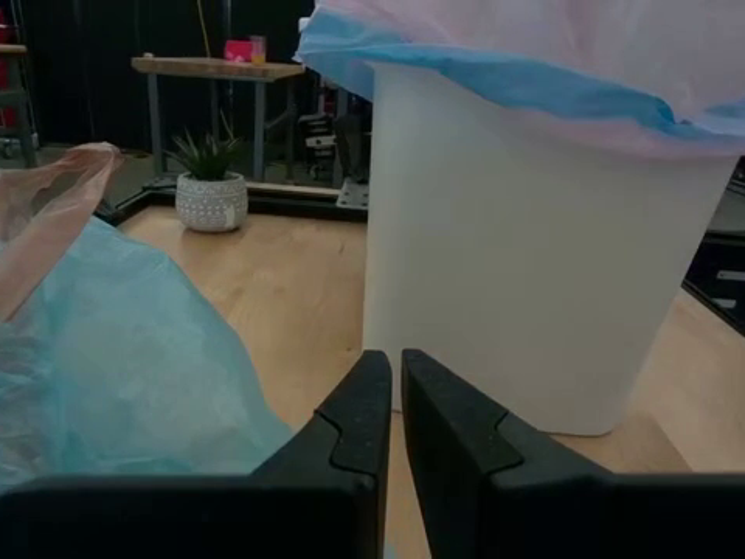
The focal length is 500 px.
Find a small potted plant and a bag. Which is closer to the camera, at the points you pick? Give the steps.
Small potted plant: pixel (211, 194), depth ≈ 64.8 cm
Bag: pixel (76, 364), depth ≈ 14.9 cm
Comparison: 14.9 < 64.8
Answer: bag
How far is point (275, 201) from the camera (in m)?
0.788
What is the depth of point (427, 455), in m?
0.085
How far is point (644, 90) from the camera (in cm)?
23.5
